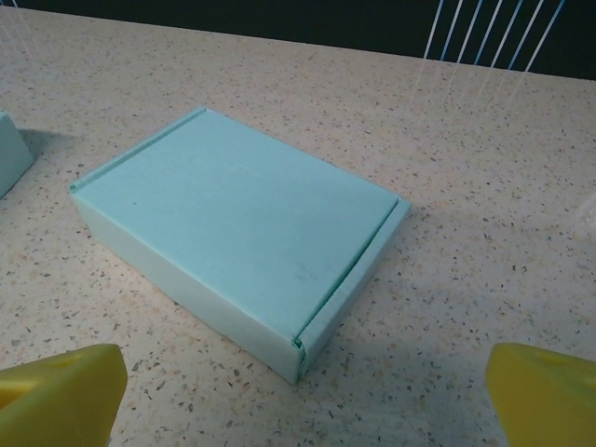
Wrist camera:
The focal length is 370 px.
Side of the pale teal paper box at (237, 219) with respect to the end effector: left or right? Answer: Left
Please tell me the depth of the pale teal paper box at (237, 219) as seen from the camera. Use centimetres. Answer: Approximately 18.0 cm
